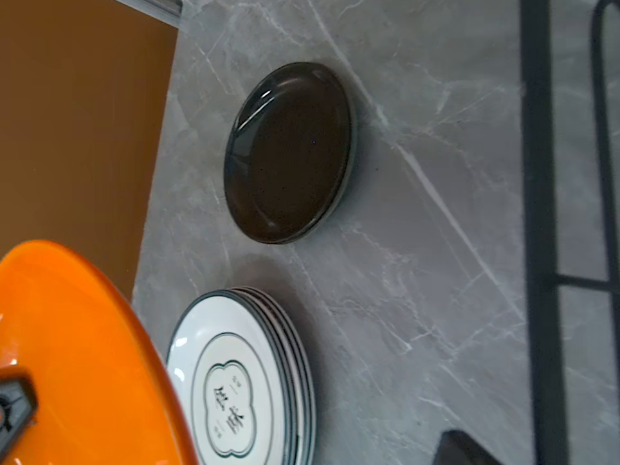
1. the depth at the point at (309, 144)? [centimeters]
37.4 cm
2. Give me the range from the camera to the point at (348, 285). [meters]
0.343 m
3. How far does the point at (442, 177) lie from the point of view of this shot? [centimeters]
30.3 cm
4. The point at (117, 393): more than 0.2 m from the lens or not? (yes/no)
no
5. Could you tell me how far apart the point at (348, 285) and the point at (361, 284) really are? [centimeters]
1.1 cm
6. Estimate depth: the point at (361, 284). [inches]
13.2 in
